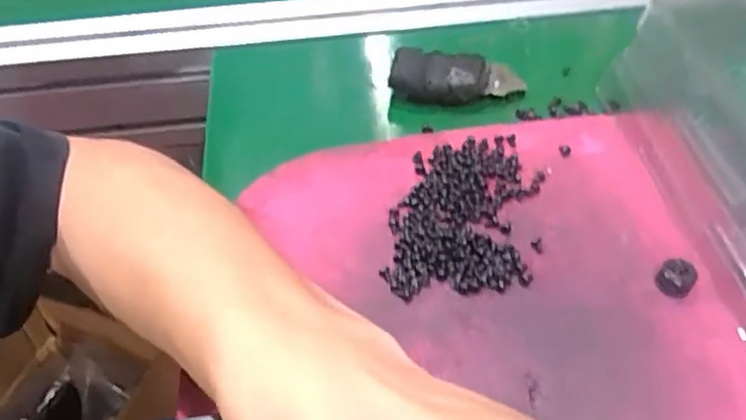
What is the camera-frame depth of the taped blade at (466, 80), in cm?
35.9
